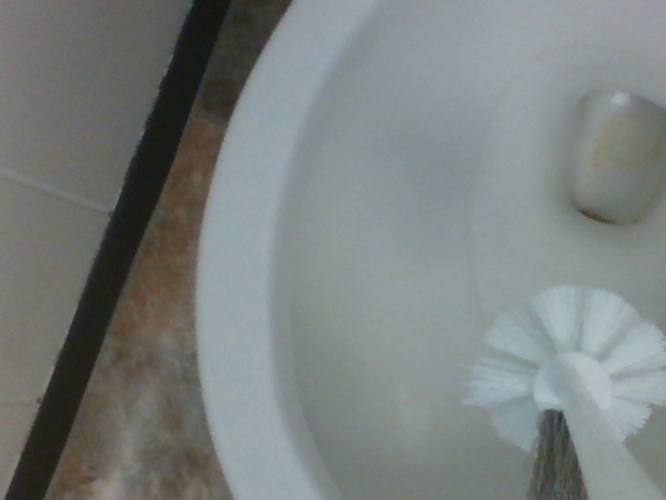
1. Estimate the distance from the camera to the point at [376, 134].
approx. 61.5 centimetres
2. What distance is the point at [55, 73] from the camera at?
approx. 71.1 centimetres
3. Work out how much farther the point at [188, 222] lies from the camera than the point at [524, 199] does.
approx. 17.8 centimetres
